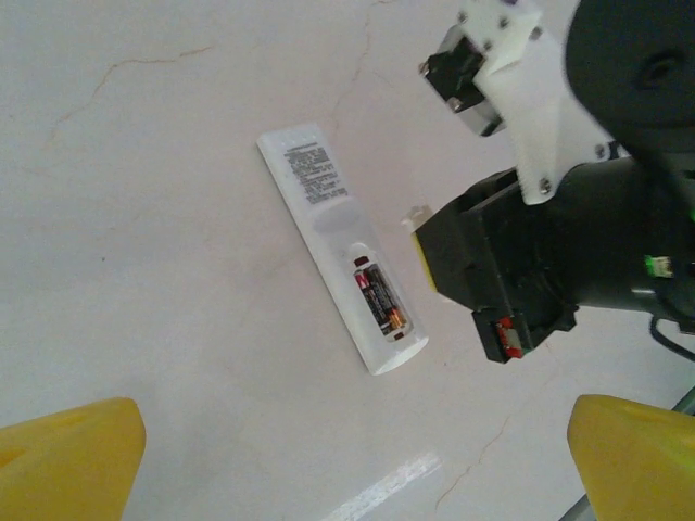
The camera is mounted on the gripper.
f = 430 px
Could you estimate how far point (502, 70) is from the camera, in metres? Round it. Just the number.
0.15

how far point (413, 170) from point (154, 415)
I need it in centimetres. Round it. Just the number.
26

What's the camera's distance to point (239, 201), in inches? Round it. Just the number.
11

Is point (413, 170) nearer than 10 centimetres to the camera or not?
No.

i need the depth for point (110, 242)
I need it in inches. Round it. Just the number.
9

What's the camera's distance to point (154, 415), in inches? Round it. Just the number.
9

